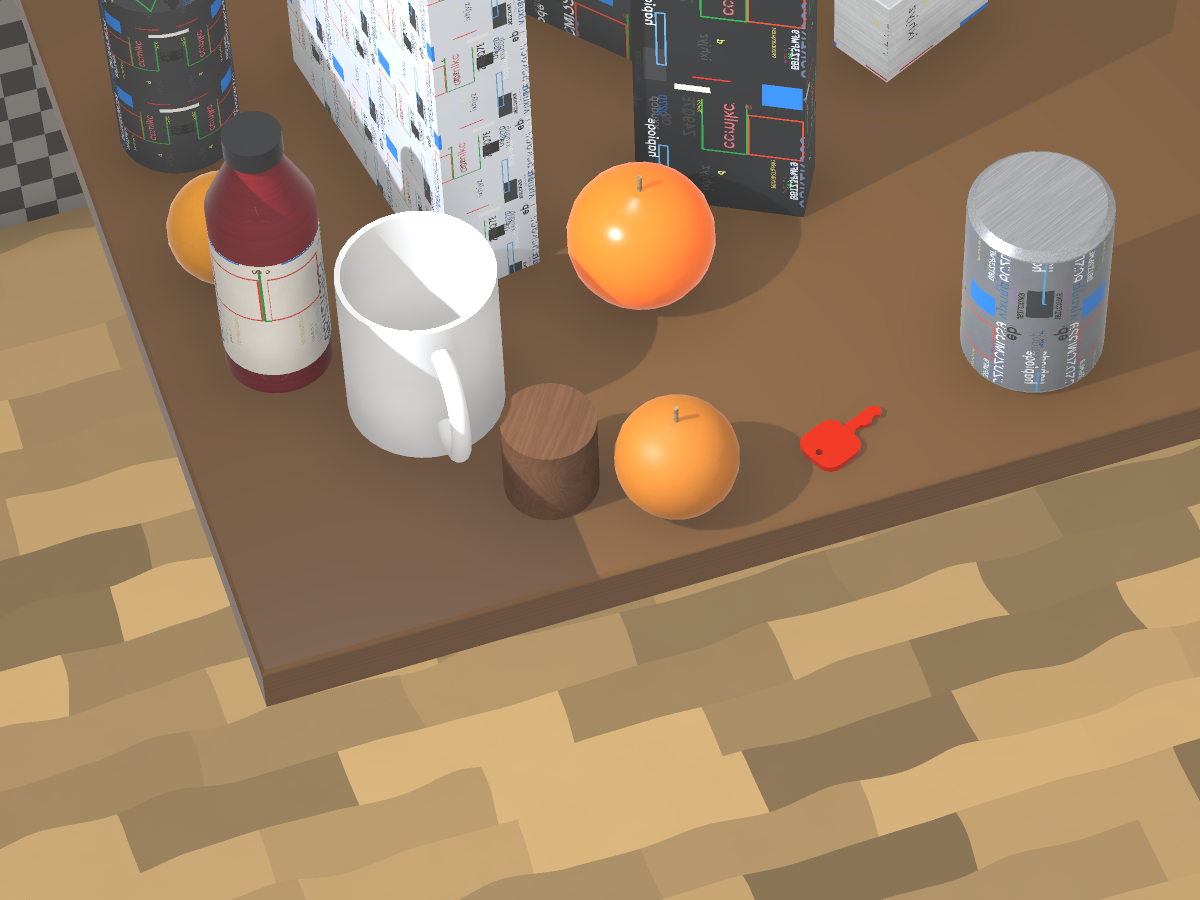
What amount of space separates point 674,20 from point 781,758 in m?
1.069

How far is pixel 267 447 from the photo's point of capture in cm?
234.5

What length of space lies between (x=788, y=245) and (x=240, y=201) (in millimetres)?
317

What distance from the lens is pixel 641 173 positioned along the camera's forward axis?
236.0 centimetres

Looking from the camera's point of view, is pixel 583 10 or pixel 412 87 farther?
pixel 583 10

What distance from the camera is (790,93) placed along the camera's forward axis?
7.732 feet

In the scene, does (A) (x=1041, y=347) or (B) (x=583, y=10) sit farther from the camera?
(B) (x=583, y=10)

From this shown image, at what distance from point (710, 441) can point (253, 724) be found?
112.1 cm

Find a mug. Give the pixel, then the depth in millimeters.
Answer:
(428,368), 2282 millimeters

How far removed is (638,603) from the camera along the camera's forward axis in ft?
11.120

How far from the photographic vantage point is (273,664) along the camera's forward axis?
226.0cm

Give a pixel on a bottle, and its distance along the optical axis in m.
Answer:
(267, 260), 2.285 m

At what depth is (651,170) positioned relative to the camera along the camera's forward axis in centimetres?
236.3

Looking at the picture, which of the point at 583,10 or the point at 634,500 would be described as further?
the point at 583,10

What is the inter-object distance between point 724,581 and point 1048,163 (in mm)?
1130

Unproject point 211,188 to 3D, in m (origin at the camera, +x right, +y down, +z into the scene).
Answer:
(-0.193, -0.130, 2.285)

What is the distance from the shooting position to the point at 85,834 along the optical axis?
327.6 cm

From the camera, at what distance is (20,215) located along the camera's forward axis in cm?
362.9

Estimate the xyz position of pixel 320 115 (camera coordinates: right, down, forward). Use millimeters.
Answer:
(-151, -181, 2486)
